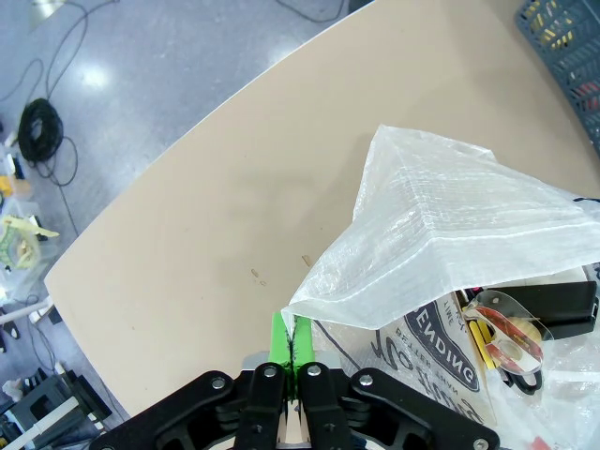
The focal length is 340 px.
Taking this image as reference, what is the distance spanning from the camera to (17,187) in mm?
1376

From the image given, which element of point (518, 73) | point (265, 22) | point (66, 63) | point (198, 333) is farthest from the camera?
point (66, 63)

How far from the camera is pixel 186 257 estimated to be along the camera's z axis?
371 mm

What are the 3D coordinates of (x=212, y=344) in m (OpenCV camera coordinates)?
(-0.095, 0.133, 0.379)

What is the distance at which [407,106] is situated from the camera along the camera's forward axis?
0.31 meters

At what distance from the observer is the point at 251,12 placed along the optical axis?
3.755ft

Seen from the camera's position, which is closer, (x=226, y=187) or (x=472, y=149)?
(x=472, y=149)

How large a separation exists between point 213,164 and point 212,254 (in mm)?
98

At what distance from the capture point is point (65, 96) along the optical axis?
4.439ft

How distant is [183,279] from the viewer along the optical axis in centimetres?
37.5

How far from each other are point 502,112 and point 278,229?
271 millimetres

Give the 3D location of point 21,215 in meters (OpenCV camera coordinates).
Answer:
(-1.397, -0.085, 1.347)

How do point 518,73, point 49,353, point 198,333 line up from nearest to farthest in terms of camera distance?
point 518,73
point 198,333
point 49,353

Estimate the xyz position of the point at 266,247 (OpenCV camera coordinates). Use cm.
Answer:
(-2.8, 1.7, 35.4)

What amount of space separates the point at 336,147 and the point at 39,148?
179.6 cm

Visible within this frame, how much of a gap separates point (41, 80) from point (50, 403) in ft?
6.26

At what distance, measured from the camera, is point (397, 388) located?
91mm

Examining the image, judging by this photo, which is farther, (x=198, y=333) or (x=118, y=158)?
(x=118, y=158)

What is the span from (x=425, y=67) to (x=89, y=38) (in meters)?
1.72

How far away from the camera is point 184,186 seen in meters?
0.36

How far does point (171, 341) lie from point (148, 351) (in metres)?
0.04

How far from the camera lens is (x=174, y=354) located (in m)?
0.39
